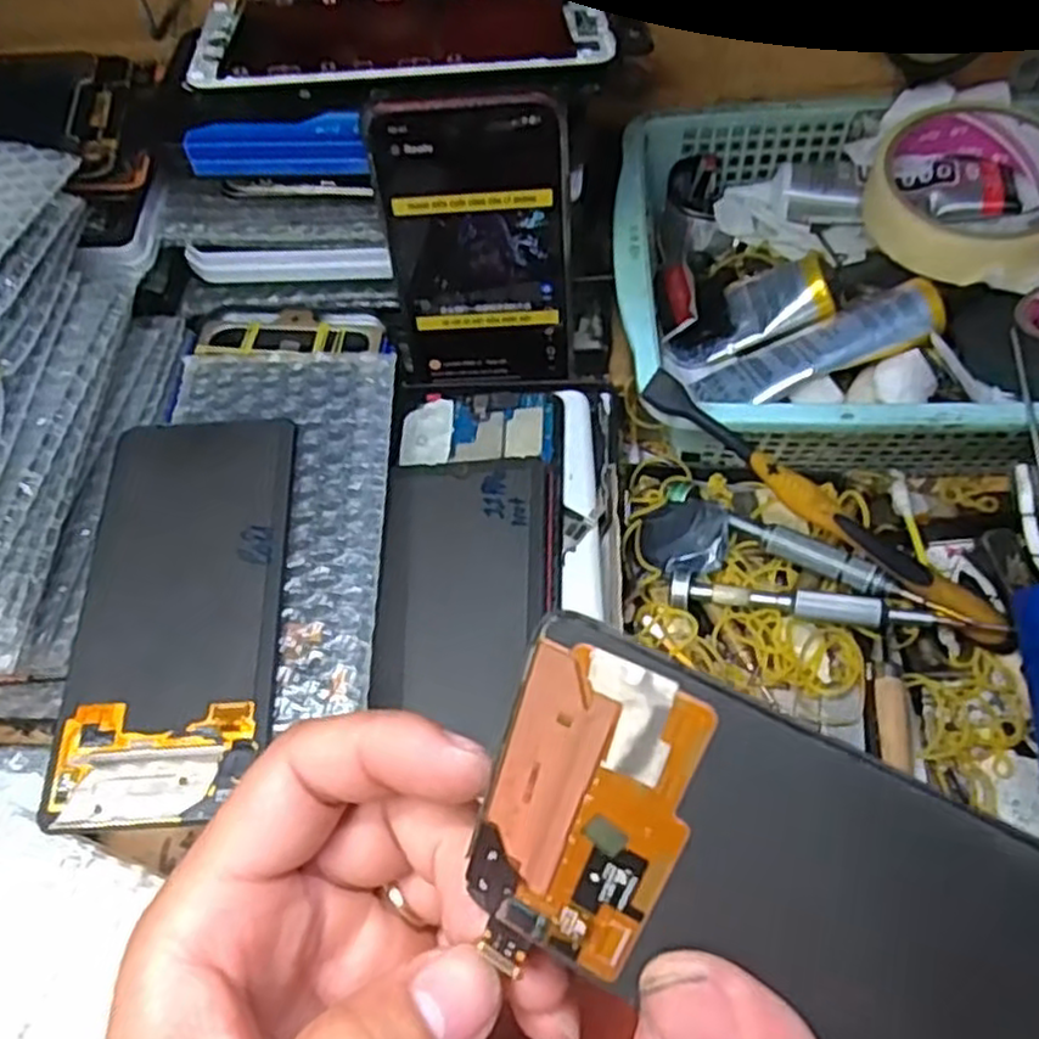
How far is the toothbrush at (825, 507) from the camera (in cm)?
31.3
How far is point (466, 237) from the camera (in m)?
0.347
